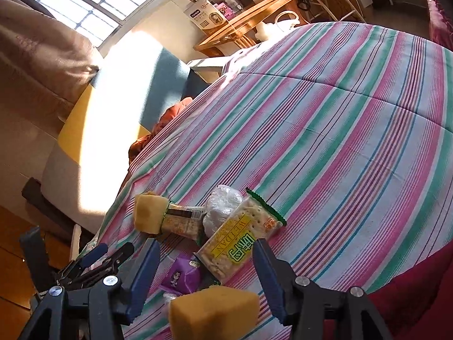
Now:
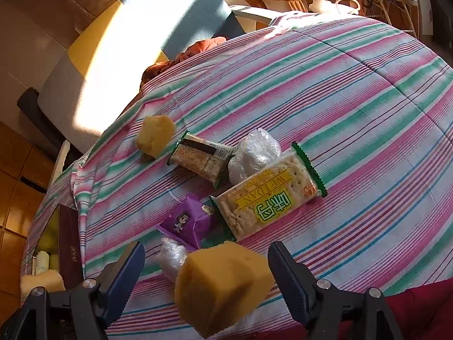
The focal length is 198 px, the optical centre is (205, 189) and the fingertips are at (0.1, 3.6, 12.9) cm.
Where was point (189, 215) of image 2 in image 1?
[180, 272]
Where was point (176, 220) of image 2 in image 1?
[171, 278]
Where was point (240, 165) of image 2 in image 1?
[210, 221]
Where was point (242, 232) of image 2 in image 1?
[223, 275]
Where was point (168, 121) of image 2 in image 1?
[155, 196]
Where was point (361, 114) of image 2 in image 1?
[308, 132]
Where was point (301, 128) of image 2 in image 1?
[258, 170]
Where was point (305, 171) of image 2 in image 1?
[262, 210]
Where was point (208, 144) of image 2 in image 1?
[186, 209]
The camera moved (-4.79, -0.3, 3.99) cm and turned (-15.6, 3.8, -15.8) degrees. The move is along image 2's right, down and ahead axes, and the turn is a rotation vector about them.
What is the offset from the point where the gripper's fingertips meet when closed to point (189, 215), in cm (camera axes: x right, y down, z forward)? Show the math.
Match in image 1: (180, 272)
Lens distortion: too large to triangulate
Depth by eye ≈ 20.3 cm
Right of the camera = (x − centre x) × depth ÷ focal length = (189 − 205) × 20.3 ÷ 198 = -1.6 cm
Down from the camera = (y − centre y) × depth ÷ focal length = (215 − 189) × 20.3 ÷ 198 = 2.7 cm
Offset = (right, down, depth) − fingertips = (-1.6, 2.7, 20.3) − (0.1, 3.6, 12.9) = (-1.7, -0.9, 7.4) cm
Is that point where the fingertips would close? no
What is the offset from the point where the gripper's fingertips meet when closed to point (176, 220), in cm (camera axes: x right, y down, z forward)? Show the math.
Match in image 1: (171, 278)
Lens distortion: too large to triangulate
Depth by eye ≈ 20.4 cm
Right of the camera = (x − centre x) × depth ÷ focal length = (176 − 205) × 20.4 ÷ 198 = -3.0 cm
Down from the camera = (y − centre y) × depth ÷ focal length = (220 − 189) × 20.4 ÷ 198 = 3.2 cm
Offset = (right, down, depth) − fingertips = (-3.0, 3.2, 20.4) − (0.1, 3.6, 12.9) = (-3.1, -0.4, 7.5) cm
Is that point where the fingertips would close? no
